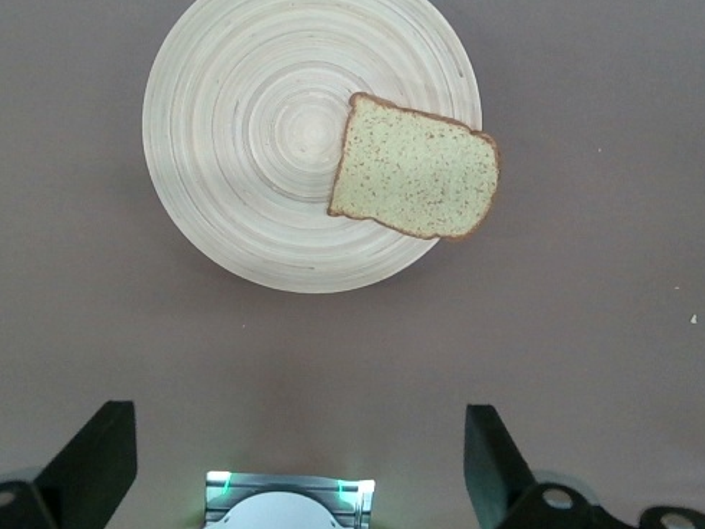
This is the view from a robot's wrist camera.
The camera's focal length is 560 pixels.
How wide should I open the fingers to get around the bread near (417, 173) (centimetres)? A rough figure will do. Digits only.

14

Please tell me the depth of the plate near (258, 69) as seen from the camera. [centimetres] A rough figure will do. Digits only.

50

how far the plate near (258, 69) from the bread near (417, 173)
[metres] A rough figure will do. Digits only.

0.17

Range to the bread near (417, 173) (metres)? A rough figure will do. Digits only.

0.49

